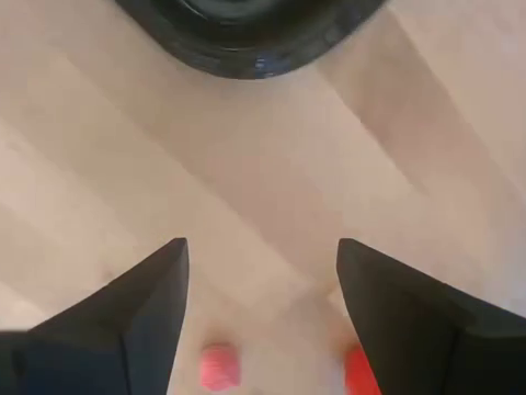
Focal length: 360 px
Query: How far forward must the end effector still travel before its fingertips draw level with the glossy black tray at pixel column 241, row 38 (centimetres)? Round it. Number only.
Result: 11
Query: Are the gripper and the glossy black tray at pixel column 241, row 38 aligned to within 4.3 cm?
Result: nope
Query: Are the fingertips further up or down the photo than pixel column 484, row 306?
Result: up
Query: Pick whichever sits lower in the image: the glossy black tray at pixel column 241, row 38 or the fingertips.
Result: the fingertips
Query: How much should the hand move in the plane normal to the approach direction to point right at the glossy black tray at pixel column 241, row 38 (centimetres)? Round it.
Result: left 1 and up 7
